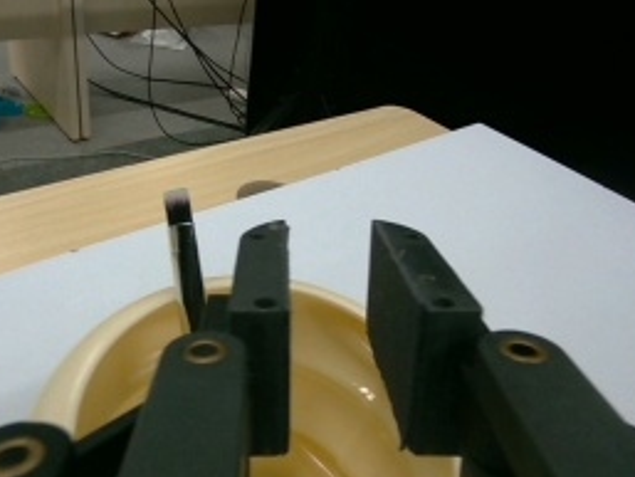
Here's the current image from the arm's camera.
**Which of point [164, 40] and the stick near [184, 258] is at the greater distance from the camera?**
point [164, 40]

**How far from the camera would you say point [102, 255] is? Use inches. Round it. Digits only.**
11

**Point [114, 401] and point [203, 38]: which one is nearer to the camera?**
point [114, 401]

